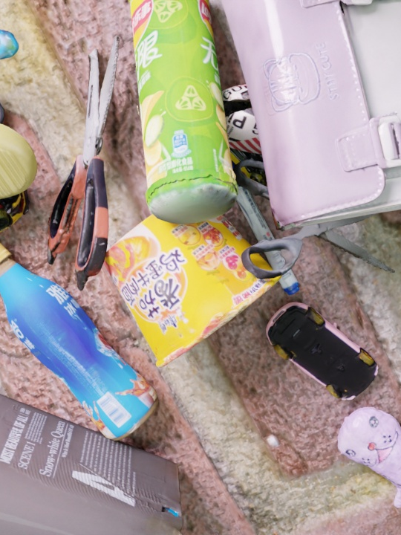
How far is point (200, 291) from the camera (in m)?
0.551
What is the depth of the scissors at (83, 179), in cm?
61.2
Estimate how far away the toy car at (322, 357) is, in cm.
65.9
